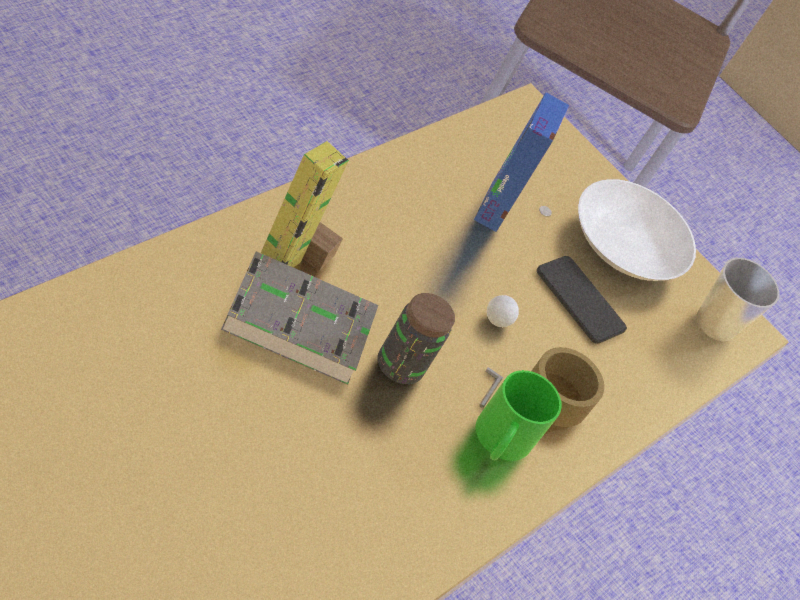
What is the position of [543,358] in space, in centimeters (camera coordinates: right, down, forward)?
(18.5, 7.5, 180.8)

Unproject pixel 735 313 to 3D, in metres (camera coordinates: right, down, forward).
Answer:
(0.471, 0.019, 1.965)

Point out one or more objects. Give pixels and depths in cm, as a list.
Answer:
- box (521, 161): 189.9 cm
- book (301, 318): 172.7 cm

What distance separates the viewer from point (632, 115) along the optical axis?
12.056ft

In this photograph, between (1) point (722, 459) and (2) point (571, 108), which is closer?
(1) point (722, 459)

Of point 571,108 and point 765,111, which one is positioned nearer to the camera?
point 571,108

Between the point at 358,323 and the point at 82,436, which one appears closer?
the point at 82,436

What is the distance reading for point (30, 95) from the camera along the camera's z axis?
9.696 feet

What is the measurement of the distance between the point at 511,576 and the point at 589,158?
872 mm

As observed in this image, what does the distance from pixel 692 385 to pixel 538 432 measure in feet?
1.122

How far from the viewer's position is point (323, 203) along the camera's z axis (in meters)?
1.725

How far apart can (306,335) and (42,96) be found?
1.485m

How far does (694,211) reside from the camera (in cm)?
351.6

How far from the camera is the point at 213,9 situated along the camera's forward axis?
3.338m

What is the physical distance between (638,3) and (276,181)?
0.909 meters

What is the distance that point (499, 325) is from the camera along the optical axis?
73.38 inches

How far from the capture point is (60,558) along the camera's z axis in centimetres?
145.1

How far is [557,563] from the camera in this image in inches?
105.87
